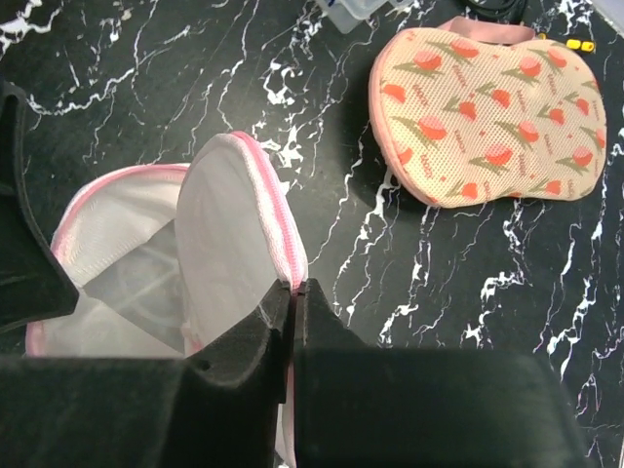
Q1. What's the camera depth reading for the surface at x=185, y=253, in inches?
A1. 8.1 in.

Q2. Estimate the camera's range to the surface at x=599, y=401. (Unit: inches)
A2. 18.6 in.

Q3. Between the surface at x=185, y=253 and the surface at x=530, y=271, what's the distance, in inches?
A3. 15.7 in.

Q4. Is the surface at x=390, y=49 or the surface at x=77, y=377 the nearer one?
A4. The surface at x=77, y=377.

